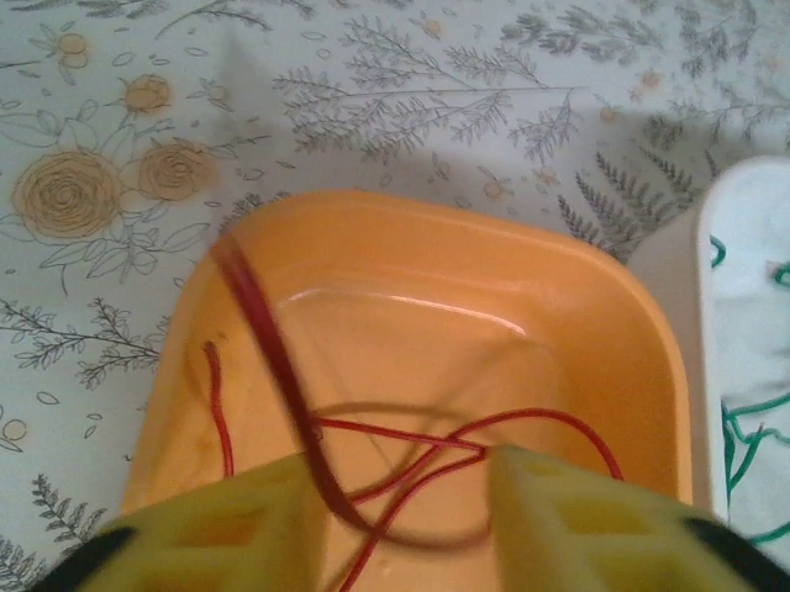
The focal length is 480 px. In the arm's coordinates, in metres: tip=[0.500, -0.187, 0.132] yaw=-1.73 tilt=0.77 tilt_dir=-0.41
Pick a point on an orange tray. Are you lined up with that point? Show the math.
Orange tray: pixel (432, 320)
Going straight down, the gripper lands at: (345, 457)
Offset right in the image ≈ 0.037 m
Offset up in the image ≈ 0.057 m
Image right, in the arm's axes = (cos(yaw), sin(yaw)) = (cos(-1.73), sin(-1.73)) = (-0.159, -0.987)
Image up, in the arm's axes = (-sin(yaw), cos(yaw)) = (0.987, -0.159)
Move = offset right · image right + offset up · image up = 0.037 · (-0.159, -0.987) + 0.057 · (0.987, -0.159) = (0.050, -0.046) m
Target = tip + move = (0.500, -0.187) + (0.050, -0.046) = (0.550, -0.233) m
Length of the move = √(0.050² + (-0.046)²) = 0.068 m
Lined up (within 0.02 m)? 0.068 ≥ 0.02, so no
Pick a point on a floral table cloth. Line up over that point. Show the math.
Floral table cloth: pixel (161, 117)
Going straight down, the gripper lands at: (345, 457)
Offset right in the image ≈ -0.085 m
Offset up in the image ≈ 0.144 m
Image right, in the arm's axes = (cos(yaw), sin(yaw)) = (cos(-1.73), sin(-1.73)) = (-0.159, -0.987)
Image up, in the arm's axes = (-sin(yaw), cos(yaw)) = (0.987, -0.159)
Move = offset right · image right + offset up · image up = -0.085 · (-0.159, -0.987) + 0.144 · (0.987, -0.159) = (0.156, 0.061) m
Target = tip + move = (0.500, -0.187) + (0.156, 0.061) = (0.656, -0.126) m
Length of the move = √(0.156² + 0.061²) = 0.168 m
Lined up before the move (within 0.02 m)? 0.168 ≥ 0.02, so no
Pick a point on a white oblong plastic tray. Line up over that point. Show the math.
White oblong plastic tray: pixel (744, 200)
Going straight down, the gripper lands at: (345, 457)
Offset right in the image ≈ 0.167 m
Offset up in the image ≈ 0.105 m
Image right, in the arm's axes = (cos(yaw), sin(yaw)) = (cos(-1.73), sin(-1.73)) = (-0.159, -0.987)
Image up, in the arm's axes = (-sin(yaw), cos(yaw)) = (0.987, -0.159)
Move = offset right · image right + offset up · image up = 0.167 · (-0.159, -0.987) + 0.105 · (0.987, -0.159) = (0.077, -0.182) m
Target = tip + move = (0.500, -0.187) + (0.077, -0.182) = (0.577, -0.369) m
Length of the move = √(0.077² + (-0.182)²) = 0.198 m
Lined up before the move (within 0.02 m)? 0.198 ≥ 0.02, so no
